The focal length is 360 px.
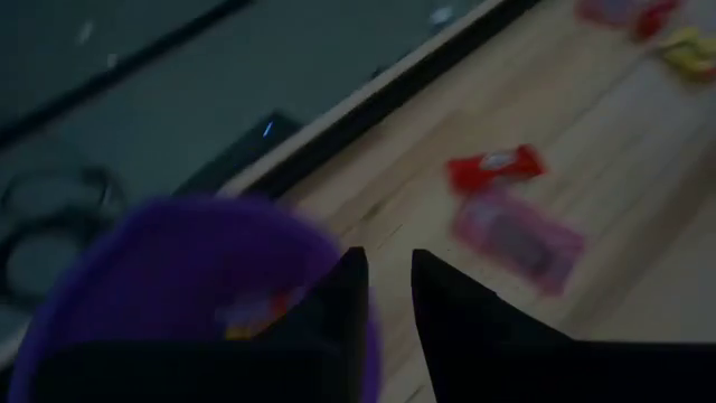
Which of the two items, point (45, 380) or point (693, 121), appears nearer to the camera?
point (45, 380)

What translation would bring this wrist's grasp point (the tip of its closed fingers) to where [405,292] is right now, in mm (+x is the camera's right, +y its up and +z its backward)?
(29, -57, -204)

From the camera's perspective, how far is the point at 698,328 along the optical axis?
12.62 inches

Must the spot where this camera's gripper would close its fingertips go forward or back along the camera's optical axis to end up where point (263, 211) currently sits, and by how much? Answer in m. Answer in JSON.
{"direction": "forward", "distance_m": 0.081}

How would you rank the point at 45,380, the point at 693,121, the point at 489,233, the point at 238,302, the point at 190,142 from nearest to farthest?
the point at 45,380 < the point at 238,302 < the point at 489,233 < the point at 693,121 < the point at 190,142

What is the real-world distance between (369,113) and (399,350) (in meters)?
0.22

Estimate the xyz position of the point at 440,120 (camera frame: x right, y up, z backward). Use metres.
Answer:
(0.081, 0.086, -0.369)

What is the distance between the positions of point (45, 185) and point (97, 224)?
23.2 centimetres

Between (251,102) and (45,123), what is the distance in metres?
0.70

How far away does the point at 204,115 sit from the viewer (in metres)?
1.28

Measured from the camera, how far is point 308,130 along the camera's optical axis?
344 millimetres

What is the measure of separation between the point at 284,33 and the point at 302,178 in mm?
1286

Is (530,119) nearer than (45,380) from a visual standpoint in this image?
No

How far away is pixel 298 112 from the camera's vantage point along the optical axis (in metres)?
1.31

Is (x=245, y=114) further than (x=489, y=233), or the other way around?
(x=245, y=114)

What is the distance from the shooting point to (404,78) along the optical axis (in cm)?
36.7

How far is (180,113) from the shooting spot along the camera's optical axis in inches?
50.36

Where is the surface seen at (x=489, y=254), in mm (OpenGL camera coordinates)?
(117, -45, -328)

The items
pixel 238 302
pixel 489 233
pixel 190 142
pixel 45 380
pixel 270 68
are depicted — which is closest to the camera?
pixel 45 380

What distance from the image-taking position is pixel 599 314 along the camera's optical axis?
319 millimetres

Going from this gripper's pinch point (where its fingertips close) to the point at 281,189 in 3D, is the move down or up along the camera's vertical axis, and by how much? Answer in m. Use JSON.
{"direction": "up", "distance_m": 0.033}

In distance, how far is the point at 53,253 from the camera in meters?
1.10

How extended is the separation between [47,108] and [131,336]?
1.47m

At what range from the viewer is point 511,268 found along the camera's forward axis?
1.069 ft

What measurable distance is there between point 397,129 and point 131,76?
4.420 feet

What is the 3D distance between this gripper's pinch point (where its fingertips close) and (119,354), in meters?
0.08

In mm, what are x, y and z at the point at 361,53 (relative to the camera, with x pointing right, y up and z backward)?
(6, 593, -1413)
